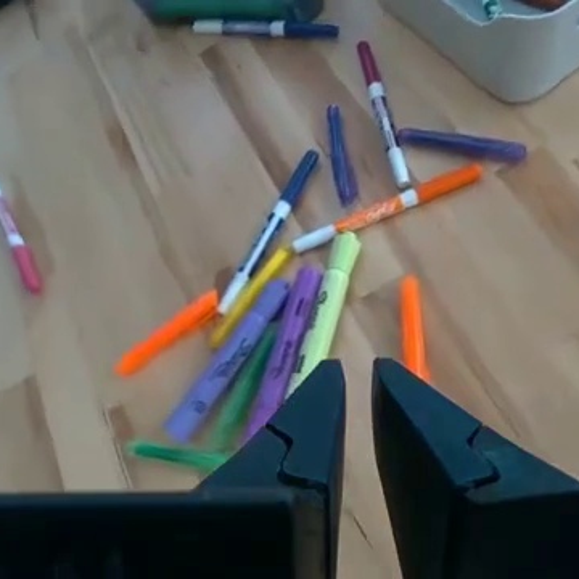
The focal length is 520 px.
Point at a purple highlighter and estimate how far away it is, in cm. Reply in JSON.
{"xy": [185, 418], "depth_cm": 32.4}
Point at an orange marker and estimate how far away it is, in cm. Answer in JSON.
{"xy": [197, 314], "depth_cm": 35.6}
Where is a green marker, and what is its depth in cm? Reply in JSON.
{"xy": [319, 340], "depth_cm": 32.3}
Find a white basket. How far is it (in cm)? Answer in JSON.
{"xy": [521, 50], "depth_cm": 32.1}
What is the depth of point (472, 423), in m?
0.074
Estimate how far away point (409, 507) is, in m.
0.079
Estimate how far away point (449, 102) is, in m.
0.381
